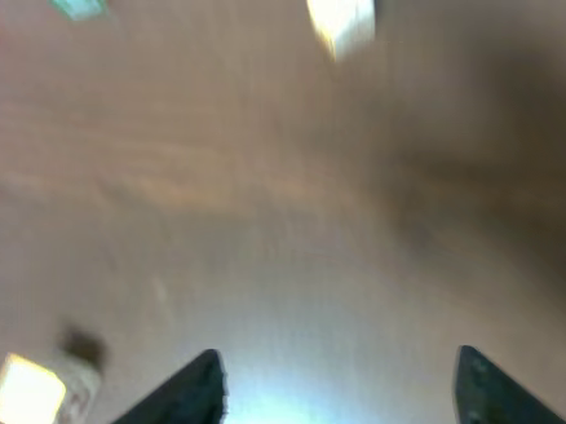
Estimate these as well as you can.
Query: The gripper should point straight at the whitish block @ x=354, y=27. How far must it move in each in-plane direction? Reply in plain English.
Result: Roughly 0.012 metres right and 0.078 metres up.
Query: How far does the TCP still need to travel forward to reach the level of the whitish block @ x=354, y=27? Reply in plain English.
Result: 0.207 metres from the fingertips.
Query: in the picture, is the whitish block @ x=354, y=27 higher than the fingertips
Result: Yes.
